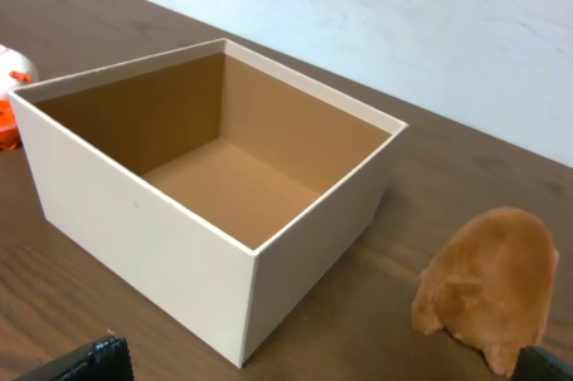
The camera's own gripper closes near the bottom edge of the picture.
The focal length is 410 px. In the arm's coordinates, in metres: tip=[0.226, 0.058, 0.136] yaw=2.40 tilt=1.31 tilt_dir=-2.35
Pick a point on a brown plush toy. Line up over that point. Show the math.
Brown plush toy: at (482, 297)
Spot straight below the gripper: below the image
Gap right in the image ≈ 0.119 m
Gap up in the image ≈ 0.117 m
Image right, in the arm's axes = (cos(yaw), sin(yaw)) = (cos(2.40), sin(2.40)) = (-0.737, 0.675)
Image up, in the arm's axes = (-sin(yaw), cos(yaw)) = (-0.675, -0.737)
Move = gap right * image right + gap up * image up = 0.119 * (-0.737, 0.675) + 0.117 * (-0.675, -0.737) = (-0.167, -0.006) m
Target = tip + move = (0.226, 0.058) + (-0.167, -0.006) = (0.059, 0.052) m
Length of the move = sqrt((-0.167)^2 + (-0.006)^2) = 0.167 m
Lined up before the move (within 0.02 m)? 0.167 >= 0.02, so no
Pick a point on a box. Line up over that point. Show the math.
Box: at (212, 162)
Spot straight below the gripper: below the image
Gap right in the image ≈ -0.084 m
Gap up in the image ≈ 0.284 m
Image right, in the arm's axes = (cos(yaw), sin(yaw)) = (cos(2.40), sin(2.40)) = (-0.737, 0.675)
Image up, in the arm's axes = (-sin(yaw), cos(yaw)) = (-0.675, -0.737)
Move = gap right * image right + gap up * image up = -0.084 * (-0.737, 0.675) + 0.284 * (-0.675, -0.737) = (-0.130, -0.266) m
Target = tip + move = (0.226, 0.058) + (-0.130, -0.266) = (0.096, -0.208) m
Length of the move = sqrt((-0.130)^2 + (-0.266)^2) = 0.296 m
Lined up before the move (within 0.02 m)? 0.296 >= 0.02, so no
